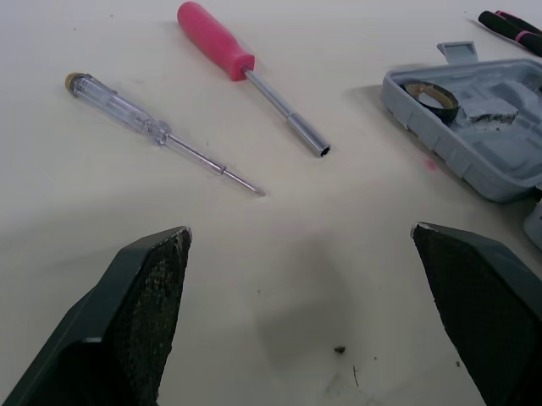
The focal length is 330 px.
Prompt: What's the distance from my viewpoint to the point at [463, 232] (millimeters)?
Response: 85 millimeters

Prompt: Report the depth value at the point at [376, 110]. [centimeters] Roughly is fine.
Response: 23 centimeters

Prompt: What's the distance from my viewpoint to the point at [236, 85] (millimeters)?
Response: 214 millimeters

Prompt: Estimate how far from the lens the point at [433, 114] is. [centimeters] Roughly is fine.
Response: 20 centimeters

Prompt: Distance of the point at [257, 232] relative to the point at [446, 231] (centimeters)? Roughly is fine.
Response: 8 centimeters

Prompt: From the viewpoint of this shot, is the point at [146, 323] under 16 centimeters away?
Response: yes

